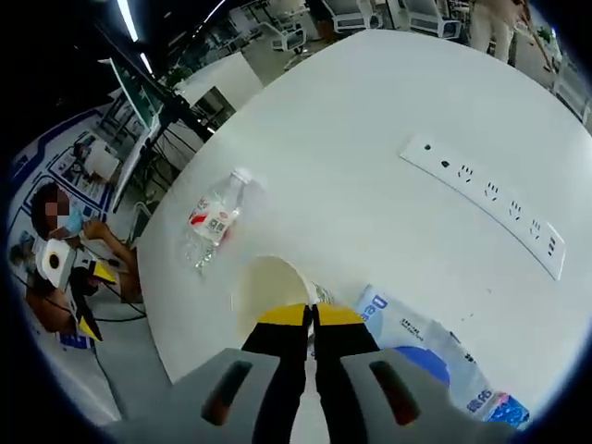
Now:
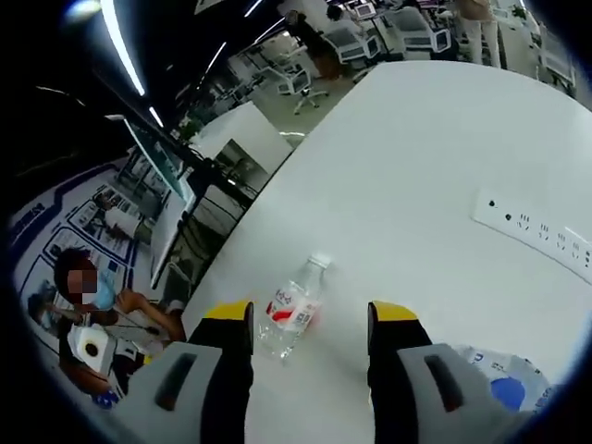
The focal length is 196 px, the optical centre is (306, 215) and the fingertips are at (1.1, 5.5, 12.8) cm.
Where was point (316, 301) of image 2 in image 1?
[232, 211]
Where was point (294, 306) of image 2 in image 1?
[208, 211]
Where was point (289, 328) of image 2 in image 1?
[203, 234]
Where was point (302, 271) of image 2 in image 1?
[224, 183]
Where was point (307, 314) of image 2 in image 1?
[221, 222]
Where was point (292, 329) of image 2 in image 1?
[207, 236]
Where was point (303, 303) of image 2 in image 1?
[217, 210]
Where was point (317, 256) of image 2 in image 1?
[240, 171]
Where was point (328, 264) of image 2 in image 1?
[249, 181]
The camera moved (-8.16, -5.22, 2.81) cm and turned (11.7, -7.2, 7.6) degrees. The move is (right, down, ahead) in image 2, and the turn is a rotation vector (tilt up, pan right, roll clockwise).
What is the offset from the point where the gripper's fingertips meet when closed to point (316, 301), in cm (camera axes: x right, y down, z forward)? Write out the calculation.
Match in image 1: (232, 211)
Lens distortion: too large to triangulate
Depth ≈ 24.3 cm
Right of the camera ≈ 1.4 cm
Down from the camera ≈ 11.4 cm
From the fingertips = (right, down, depth) - fingertips = (1.4, 11.4, 24.3) - (1.1, 5.5, 12.8) = (0.3, 5.9, 11.5) cm
Between the fingers? no
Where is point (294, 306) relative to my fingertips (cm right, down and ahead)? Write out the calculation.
Match in image 1: (208, 211)
Lens distortion: too large to triangulate
Depth ≈ 22.5 cm
Right of the camera ≈ -1.4 cm
Down from the camera ≈ 11.3 cm
From the fingertips = (right, down, depth) - fingertips = (-1.4, 11.3, 22.5) - (1.1, 5.5, 12.8) = (-2.5, 5.8, 9.7) cm
Between the fingers? no
